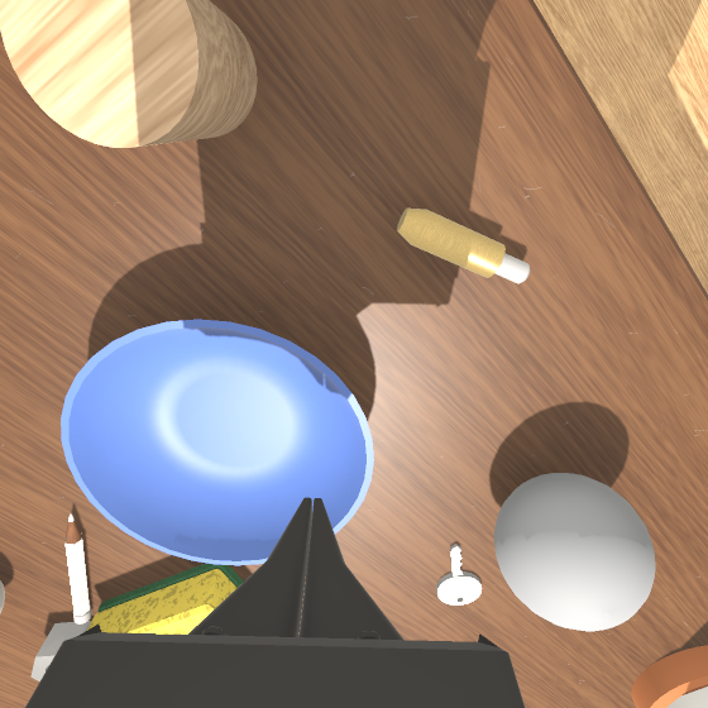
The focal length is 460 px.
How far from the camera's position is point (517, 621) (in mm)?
291

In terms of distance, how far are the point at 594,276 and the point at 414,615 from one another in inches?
8.94

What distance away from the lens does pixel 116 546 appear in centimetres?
25.6

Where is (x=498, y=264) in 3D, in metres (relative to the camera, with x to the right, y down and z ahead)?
(0.054, -0.033, 0.171)

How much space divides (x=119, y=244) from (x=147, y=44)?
0.10 m

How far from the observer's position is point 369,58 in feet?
0.50

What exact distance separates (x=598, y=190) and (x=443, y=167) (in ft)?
0.20

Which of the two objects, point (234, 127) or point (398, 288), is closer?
point (234, 127)

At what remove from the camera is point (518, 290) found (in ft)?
0.63

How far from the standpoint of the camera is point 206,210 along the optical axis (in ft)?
0.57

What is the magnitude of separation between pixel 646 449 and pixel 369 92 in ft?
0.69

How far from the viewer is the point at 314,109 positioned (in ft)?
0.52

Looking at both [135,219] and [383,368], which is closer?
[135,219]

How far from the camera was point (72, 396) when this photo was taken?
17.5cm

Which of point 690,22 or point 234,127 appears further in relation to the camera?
point 690,22

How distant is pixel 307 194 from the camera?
173 mm

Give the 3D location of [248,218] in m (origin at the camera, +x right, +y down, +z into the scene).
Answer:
(-0.041, -0.052, 0.176)
